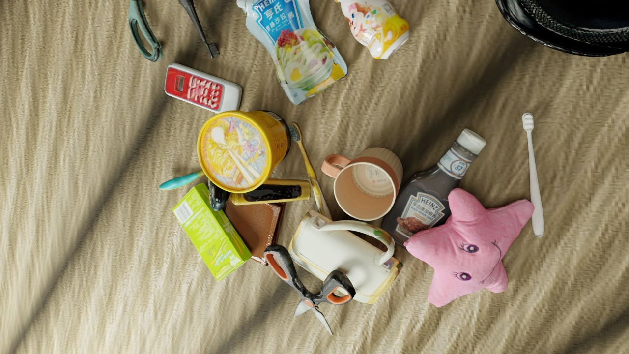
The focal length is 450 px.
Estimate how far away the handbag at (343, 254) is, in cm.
66.8
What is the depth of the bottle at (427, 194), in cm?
65.4
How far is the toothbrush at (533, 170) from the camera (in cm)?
61.9
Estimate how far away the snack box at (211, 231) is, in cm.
78.7
